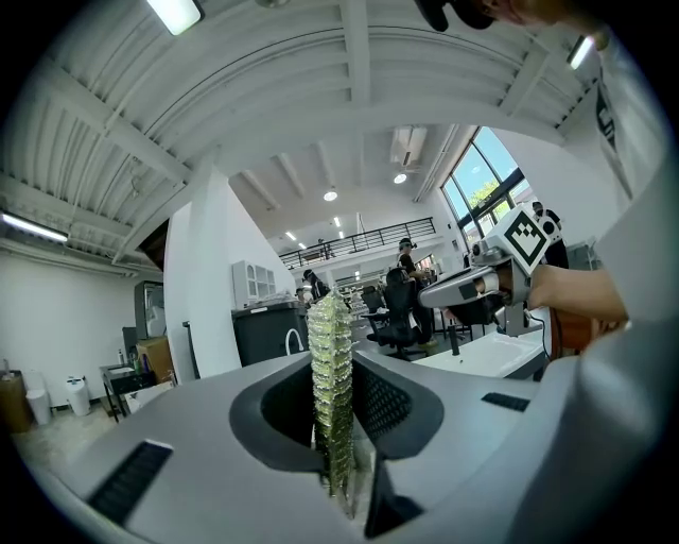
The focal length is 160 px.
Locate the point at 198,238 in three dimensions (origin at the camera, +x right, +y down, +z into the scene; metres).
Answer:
(-1.004, -0.249, 0.942)

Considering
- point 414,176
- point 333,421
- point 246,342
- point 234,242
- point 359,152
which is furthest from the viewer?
point 414,176

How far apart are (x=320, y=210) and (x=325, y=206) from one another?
0.270m

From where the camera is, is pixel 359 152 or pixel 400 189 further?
pixel 400 189

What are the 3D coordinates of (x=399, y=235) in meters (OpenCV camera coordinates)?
(2.698, -1.609, 6.534)

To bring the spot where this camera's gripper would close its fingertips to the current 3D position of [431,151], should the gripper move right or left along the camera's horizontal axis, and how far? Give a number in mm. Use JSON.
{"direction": "right", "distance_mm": 3276}

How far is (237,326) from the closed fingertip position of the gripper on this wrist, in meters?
1.358

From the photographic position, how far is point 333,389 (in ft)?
0.231

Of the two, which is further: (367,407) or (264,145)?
(264,145)

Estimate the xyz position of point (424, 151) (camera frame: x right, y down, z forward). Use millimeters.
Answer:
(3229, -4448, 4599)

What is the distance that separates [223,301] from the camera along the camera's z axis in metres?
1.036

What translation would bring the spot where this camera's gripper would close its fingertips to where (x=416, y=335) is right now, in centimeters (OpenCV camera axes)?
(82.5, 60.2, 140.2)

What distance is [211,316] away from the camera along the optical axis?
908 millimetres

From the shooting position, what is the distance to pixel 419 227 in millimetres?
6502

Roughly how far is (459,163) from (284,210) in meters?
7.183

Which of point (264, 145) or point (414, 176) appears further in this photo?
point (414, 176)

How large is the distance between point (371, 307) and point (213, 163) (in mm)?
3496

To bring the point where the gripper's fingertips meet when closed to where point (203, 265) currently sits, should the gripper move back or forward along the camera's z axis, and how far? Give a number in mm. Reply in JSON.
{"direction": "forward", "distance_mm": 811}

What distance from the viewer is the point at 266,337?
1.094 metres

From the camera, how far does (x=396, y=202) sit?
6.606m

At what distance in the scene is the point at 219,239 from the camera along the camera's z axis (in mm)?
1115

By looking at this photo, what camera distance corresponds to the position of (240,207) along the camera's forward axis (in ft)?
9.416

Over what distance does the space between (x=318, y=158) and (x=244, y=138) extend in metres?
5.144

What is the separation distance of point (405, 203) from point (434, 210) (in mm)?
1308

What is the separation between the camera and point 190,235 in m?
0.961

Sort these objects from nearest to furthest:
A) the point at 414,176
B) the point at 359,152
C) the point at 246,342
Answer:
the point at 246,342 < the point at 359,152 < the point at 414,176

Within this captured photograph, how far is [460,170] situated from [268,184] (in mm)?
7263
